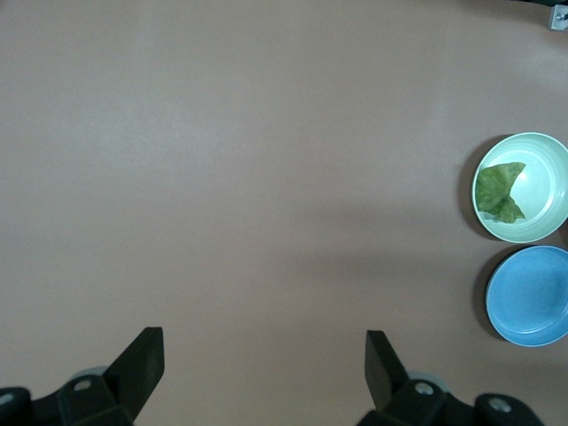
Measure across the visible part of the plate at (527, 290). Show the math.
Real size ≈ 19.1 cm
Edges: (527, 248), (527, 345)
Size in the image = 345 - 248 = 97 px
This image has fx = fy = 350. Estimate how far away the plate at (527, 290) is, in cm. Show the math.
Depth = focal length × real size / size in the image = 350 × 19.1 / 97 = 68.9 cm
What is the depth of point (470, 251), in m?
0.648
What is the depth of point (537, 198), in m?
0.634
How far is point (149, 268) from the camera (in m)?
0.613
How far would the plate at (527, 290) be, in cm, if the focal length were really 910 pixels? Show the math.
Depth = focal length × real size / size in the image = 910 × 19.1 / 97 = 179.2 cm
